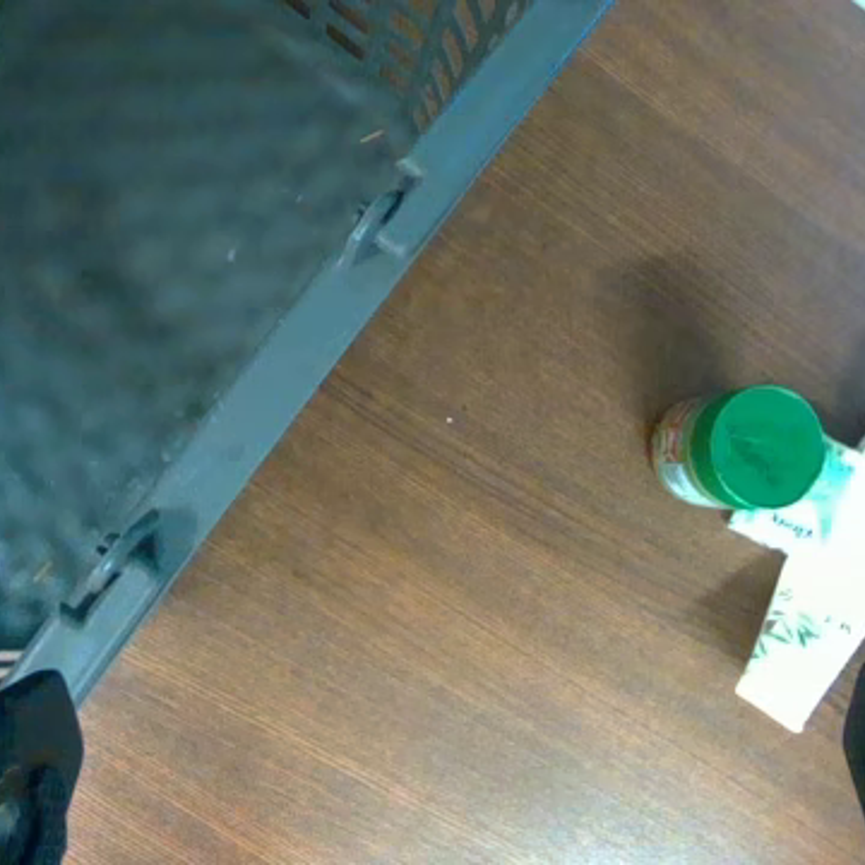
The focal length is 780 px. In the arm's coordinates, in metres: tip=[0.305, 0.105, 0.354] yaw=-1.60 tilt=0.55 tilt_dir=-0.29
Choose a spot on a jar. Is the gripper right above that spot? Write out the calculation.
Jar: pixel (741, 445)
Spot straight below the gripper: (367, 534)
Error right in the image ~ 0.190 m
Error up in the image ~ 0.051 m
Image right, in the arm's axes = (cos(yaw), sin(yaw)) = (cos(-1.60), sin(-1.60)) = (-0.029, -1.000)
Image up, in the arm's axes = (-sin(yaw), cos(yaw)) = (1.000, -0.029)
Move = error right * image right + error up * image up = 0.190 * (-0.029, -1.000) + 0.051 * (1.000, -0.029) = (0.045, -0.191) m
Goal = tip + move = (0.305, 0.105) + (0.045, -0.191) = (0.350, -0.086) m
Length of the move = sqrt(0.045**2 + (-0.191)**2) = 0.196 m
Lined up (within 0.02 m)? 0.196 >= 0.02, so no
